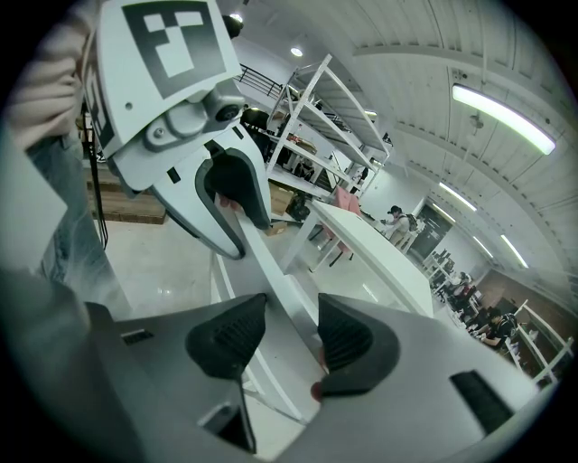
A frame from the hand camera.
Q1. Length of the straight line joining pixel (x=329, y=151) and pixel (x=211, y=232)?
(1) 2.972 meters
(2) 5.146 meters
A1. (2) 5.146 meters

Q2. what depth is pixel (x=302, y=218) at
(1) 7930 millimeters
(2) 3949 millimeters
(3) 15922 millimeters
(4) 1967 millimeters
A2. (4) 1967 millimeters

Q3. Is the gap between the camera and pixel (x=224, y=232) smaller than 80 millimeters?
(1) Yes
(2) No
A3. (2) No

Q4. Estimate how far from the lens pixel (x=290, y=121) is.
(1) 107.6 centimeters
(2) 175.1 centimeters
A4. (1) 107.6 centimeters

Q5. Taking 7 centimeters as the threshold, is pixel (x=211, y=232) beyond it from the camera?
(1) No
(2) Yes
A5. (2) Yes

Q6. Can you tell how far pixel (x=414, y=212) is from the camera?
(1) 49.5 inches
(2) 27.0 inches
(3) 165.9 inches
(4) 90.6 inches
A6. (3) 165.9 inches

